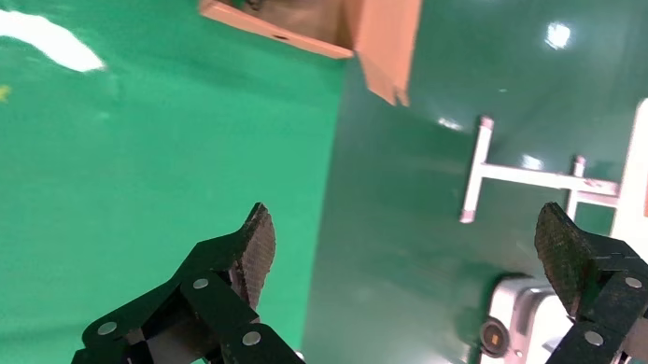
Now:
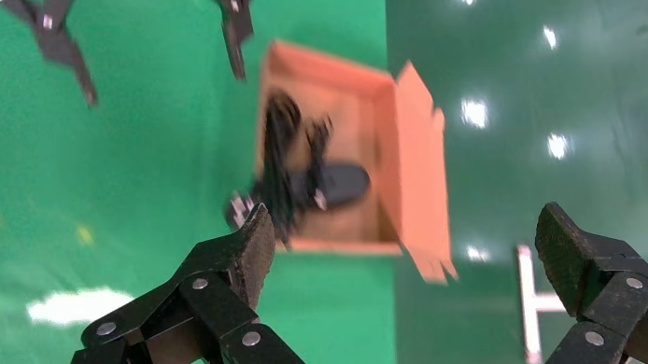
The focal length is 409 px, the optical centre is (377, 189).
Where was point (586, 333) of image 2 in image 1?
on the gripper
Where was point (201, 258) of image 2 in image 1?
on the gripper
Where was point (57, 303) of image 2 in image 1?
out of view
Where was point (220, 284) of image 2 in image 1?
on the gripper
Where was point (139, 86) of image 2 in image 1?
out of view
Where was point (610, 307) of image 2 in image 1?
on the gripper
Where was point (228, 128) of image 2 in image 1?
out of view
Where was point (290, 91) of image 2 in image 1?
out of view
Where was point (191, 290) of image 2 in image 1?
on the gripper
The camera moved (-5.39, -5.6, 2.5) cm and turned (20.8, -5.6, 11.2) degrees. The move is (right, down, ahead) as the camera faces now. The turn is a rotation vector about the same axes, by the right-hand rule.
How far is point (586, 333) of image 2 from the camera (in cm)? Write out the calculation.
In image 1: it moves with the camera, so can't triangulate
Depth ≈ 8.1 cm
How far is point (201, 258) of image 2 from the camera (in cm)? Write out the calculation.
In image 1: it moves with the camera, so can't triangulate
Depth ≈ 11.1 cm
